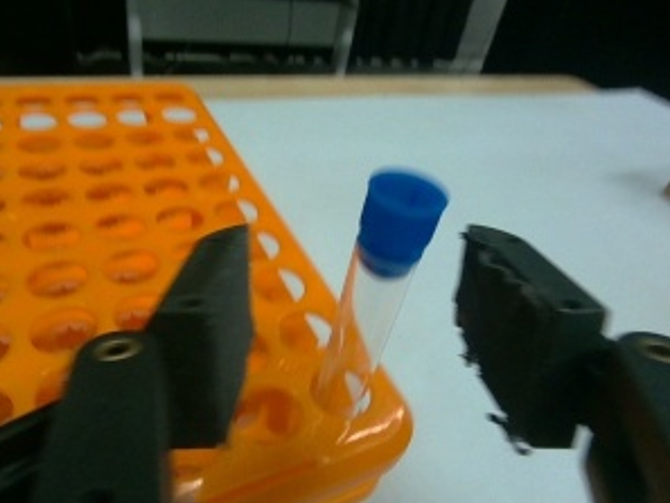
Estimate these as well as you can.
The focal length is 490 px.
For this image, determine the depth of the blue cap at pixel column 391, row 274. Report lengths in cm. Leave out the unit. 10.7
I'm trying to tell which is farther from the camera, point column 628, row 312 or the orange tube rack at pixel column 62, row 258. point column 628, row 312
Estimate the camera's range to point column 497, row 366. Report lengths in cm. Leave out the unit. 8.3
Please identify which of point column 400, row 440 and point column 648, row 41 is nearest the camera. point column 400, row 440
